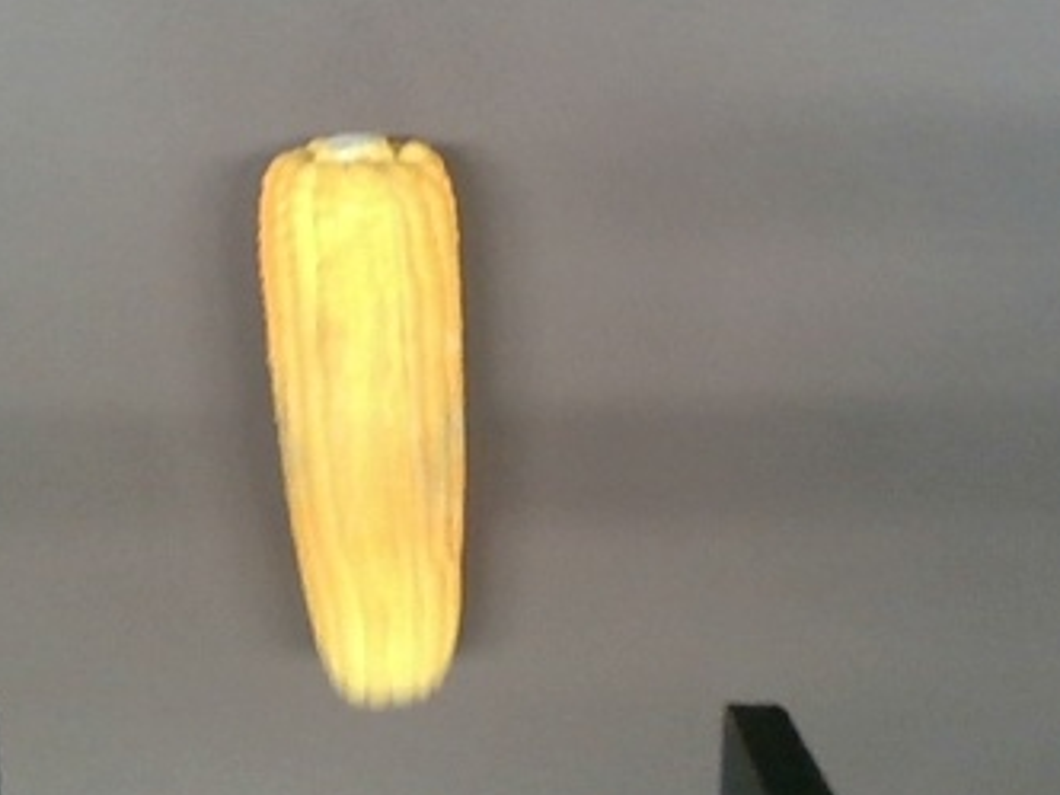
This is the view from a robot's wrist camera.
[request] need width of the corn located at <365, 423>
[reply] In reality, the corn located at <365, 423> is 1.9 inches wide.
[request] Let me know the depth of the corn located at <365, 423>.
[reply] The camera is separated from the corn located at <365, 423> by 12.2 inches.
[request] If you measured the corn located at <365, 423> with a tape, what would you get along its longest side?
[reply] Tip to tip, the corn located at <365, 423> measures about 6.2 inches.
